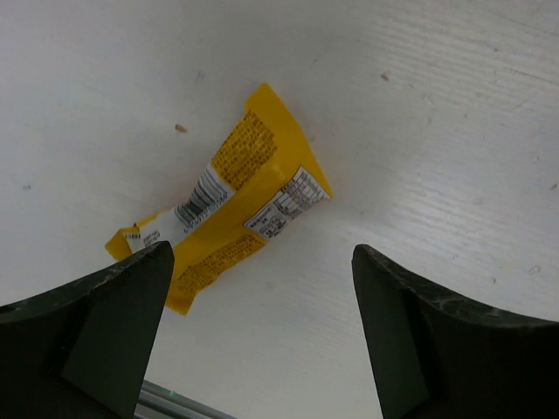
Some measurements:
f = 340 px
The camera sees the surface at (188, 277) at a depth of 19.5 cm.
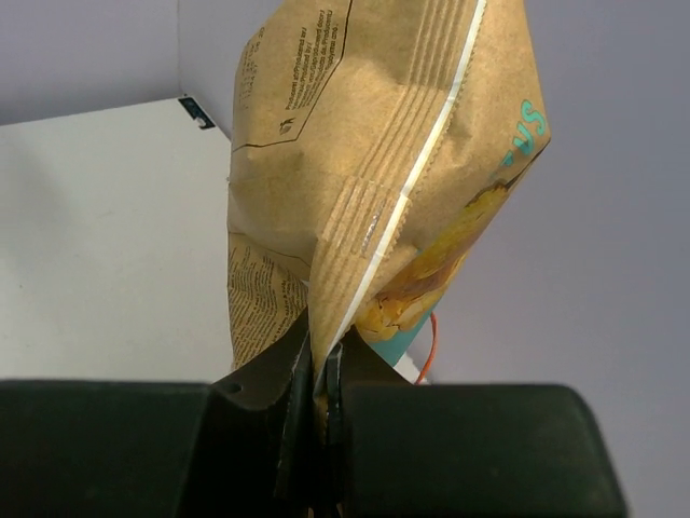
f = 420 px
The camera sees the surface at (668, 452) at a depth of 44.7 cm.
